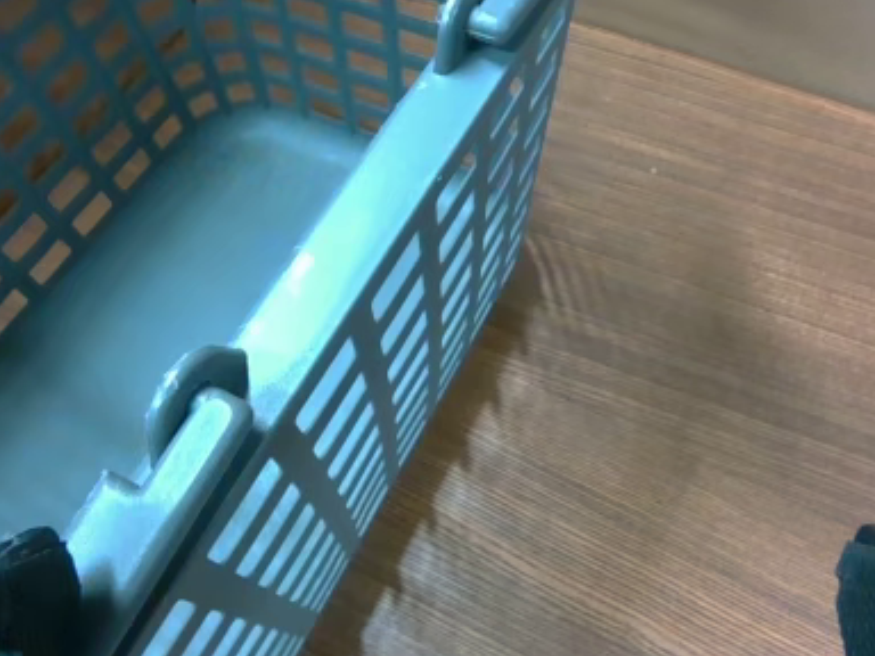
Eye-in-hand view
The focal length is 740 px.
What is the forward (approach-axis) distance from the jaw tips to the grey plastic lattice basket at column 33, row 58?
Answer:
about 30.9 cm
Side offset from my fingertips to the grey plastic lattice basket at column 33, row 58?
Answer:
left by 21.3 cm
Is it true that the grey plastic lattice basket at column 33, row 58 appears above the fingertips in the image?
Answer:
yes
